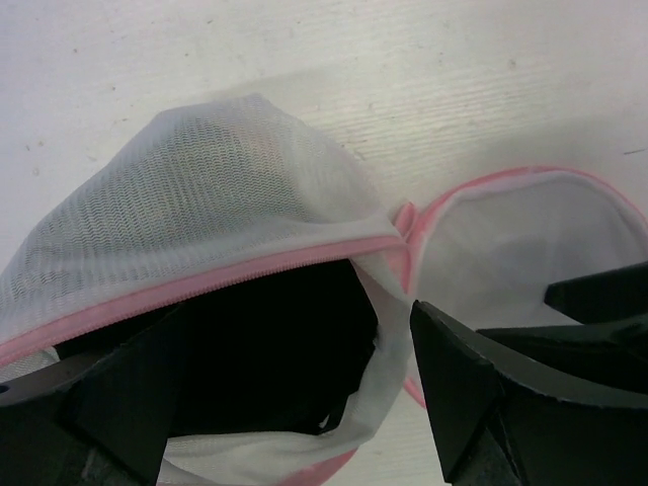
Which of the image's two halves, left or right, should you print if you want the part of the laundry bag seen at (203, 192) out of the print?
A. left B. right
B.

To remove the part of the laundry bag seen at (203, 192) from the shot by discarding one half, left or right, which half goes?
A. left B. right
A.

